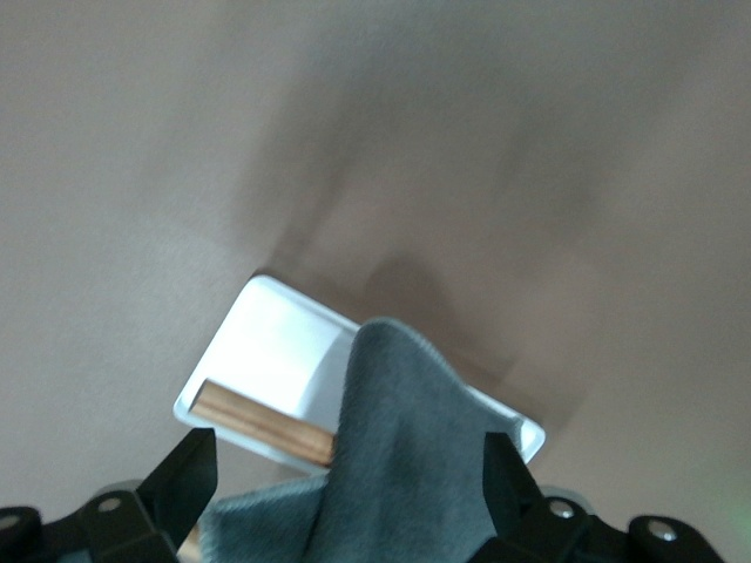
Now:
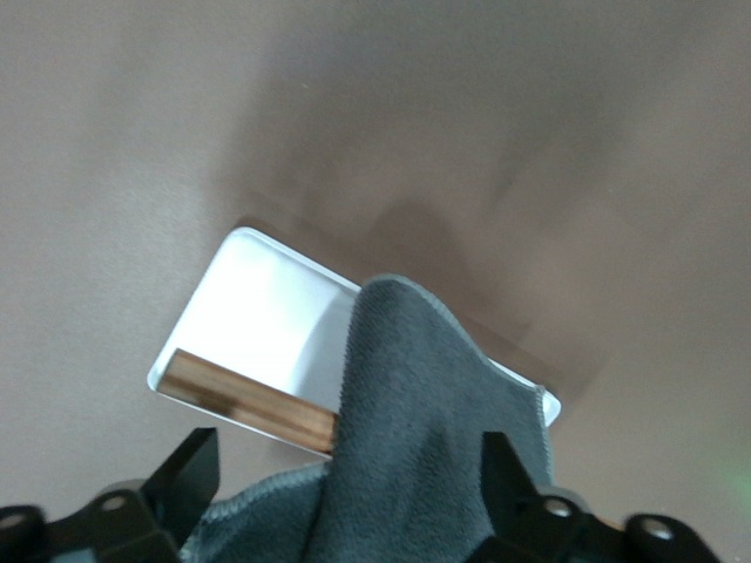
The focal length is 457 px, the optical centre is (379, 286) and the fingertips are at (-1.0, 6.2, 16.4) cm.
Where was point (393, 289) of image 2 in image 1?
[386, 329]
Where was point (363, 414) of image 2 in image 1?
[356, 434]
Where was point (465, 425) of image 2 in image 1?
[446, 446]
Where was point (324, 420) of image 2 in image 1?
[324, 439]
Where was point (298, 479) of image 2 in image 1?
[303, 487]
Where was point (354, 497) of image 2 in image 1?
[348, 501]
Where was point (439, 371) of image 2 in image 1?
[424, 400]
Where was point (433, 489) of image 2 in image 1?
[415, 499]
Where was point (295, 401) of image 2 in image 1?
[300, 424]
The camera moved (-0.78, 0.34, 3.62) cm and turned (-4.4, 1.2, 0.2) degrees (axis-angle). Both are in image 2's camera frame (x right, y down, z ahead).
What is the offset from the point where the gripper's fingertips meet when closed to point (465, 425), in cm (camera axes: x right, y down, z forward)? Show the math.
In image 1: (446, 446)
Lens distortion: small
Corrected for the turn = (446, 446) rotated by (4.4, -1.2, -0.2) degrees = (435, 407)
Disparity in x = 435 - 465 = -30 px
Pixels from centre = 435 - 379 = 56 px
Depth = (focal length * move right - pixels from centre * move ahead) / disparity = (457 * (-0.78) - 56 * 3.62) / (-30) = (-356.46 - 202.72) / (-30) = -559.18 / (-30) = 18.6 cm
Right of the camera = (x - centre x) * depth / focal length = (465 - 379) * 18.6 / 457 = 3.5 cm
Down from the camera = (y - centre y) * depth / focal length = (425 - 286) * 18.6 / 457 = 5.7 cm
From the fingertips = (right, down, depth) - fingertips = (3.5, 5.7, 18.6) - (-1.0, 6.2, 16.4) = (4.5, -0.5, 2.2) cm
Between the fingers? no
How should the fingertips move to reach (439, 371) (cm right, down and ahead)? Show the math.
In image 1: (424, 400)
Lens distortion: small
Corrected for the turn = (424, 400) rotated by (4.4, -1.2, -0.2) degrees = (414, 363)
Disparity in x = 414 - 439 = -25 px
Pixels from centre = 414 - 379 = 35 px
Depth = (focal length * move right - pixels from centre * move ahead) / disparity = (457 * (-0.78) - 35 * 3.62) / (-25) = (-356.46 - 126.7) / (-25) = -483.16 / (-25) = 19.3 cm
Right of the camera = (x - centre x) * depth / focal length = (439 - 379) * 19.3 / 457 = 2.5 cm
Down from the camera = (y - centre y) * depth / focal length = (371 - 286) * 19.3 / 457 = 3.6 cm
From the fingertips = (right, down, depth) - fingertips = (2.5, 3.6, 19.3) - (-1.0, 6.2, 16.4) = (3.5, -2.6, 2.9) cm
Between the fingers? no
